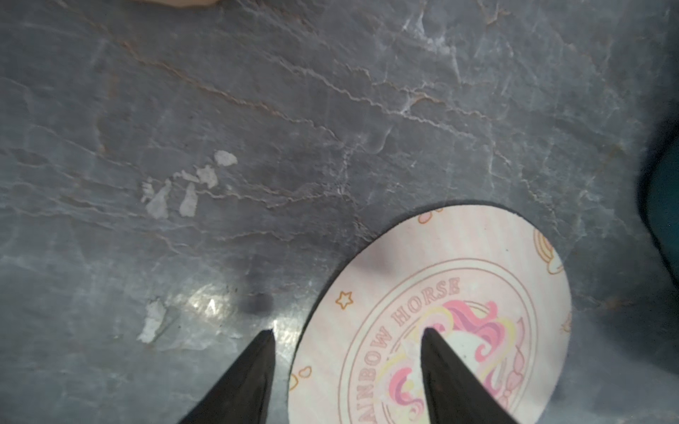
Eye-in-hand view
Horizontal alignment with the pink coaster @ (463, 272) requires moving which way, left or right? Right.
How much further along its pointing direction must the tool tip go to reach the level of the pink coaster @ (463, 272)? 3.9 cm.
